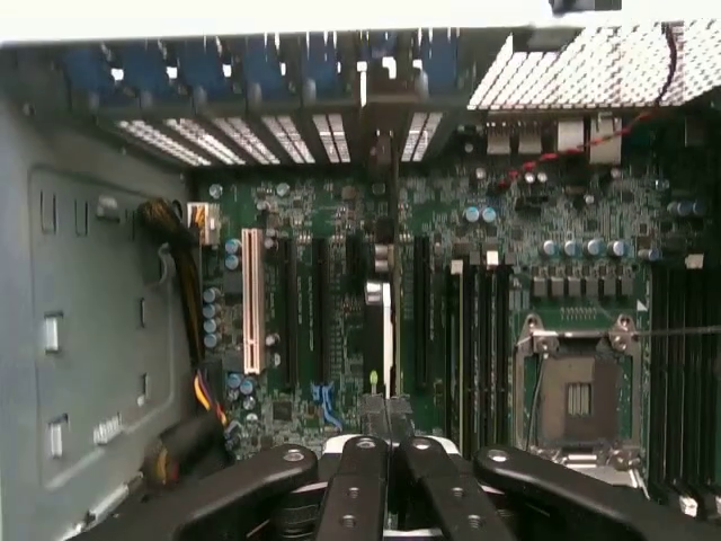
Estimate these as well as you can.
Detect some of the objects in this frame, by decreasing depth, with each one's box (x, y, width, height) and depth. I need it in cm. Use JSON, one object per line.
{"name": "green computer motherboard", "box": [198, 159, 511, 297], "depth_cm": 27.0}
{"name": "black RAM module", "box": [477, 269, 18, 178], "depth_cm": 27.0}
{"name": "black RAM module", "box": [459, 259, 21, 200], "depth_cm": 27.0}
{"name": "black RAM module", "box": [444, 268, 17, 175], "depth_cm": 26.8}
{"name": "blue cable", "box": [311, 382, 31, 47], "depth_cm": 26.7}
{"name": "black RAM module", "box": [492, 265, 21, 179], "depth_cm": 25.9}
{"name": "black cable bundle", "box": [139, 198, 65, 172], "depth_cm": 20.7}

